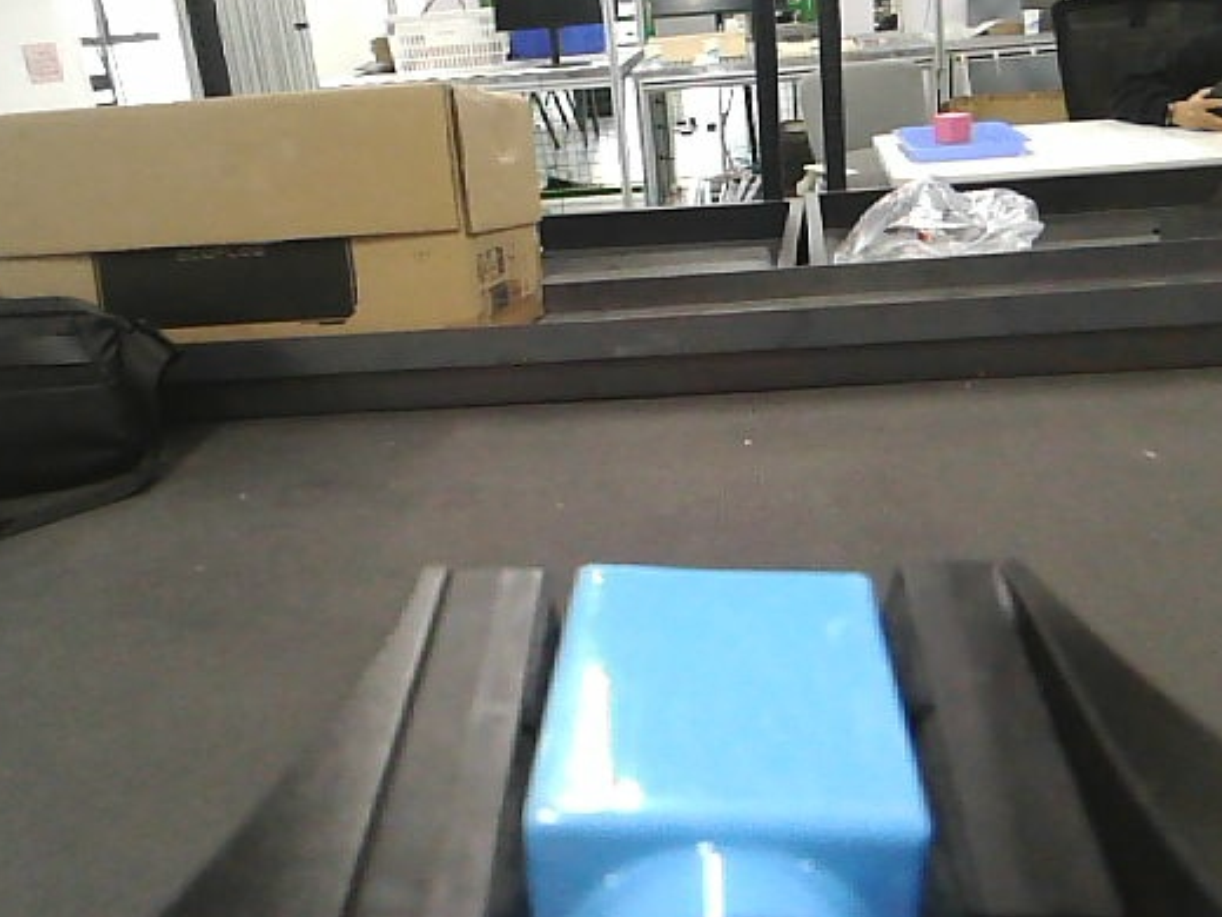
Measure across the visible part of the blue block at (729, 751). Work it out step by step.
True span ≈ 2.6 cm
Edges: (539, 751), (910, 751)
Apparent span = 910 - 539 = 371 px
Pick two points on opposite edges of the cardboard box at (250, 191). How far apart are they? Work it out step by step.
True span ≈ 21.0 cm
Edges: (245, 97), (260, 336)
Apparent span = √((260 - 245)² + (336 - 97)²) = 239 px
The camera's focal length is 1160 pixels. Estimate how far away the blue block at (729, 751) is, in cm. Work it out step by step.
Depth = focal length × true span / apparent span = 1160 × 2.6 / 371 = 8.1 cm
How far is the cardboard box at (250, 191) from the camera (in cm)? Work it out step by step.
Depth = focal length × true span / apparent span = 1160 × 21.0 / 239 = 101.9 cm
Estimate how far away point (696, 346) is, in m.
1.00
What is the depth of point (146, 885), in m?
0.51
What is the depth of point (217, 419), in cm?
106.1
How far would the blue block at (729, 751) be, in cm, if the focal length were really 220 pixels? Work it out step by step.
Depth = focal length × true span / apparent span = 220 × 2.6 / 371 = 1.5 cm
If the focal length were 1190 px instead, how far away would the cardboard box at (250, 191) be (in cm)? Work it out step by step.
Depth = focal length × true span / apparent span = 1190 × 21.0 / 239 = 104.6 cm
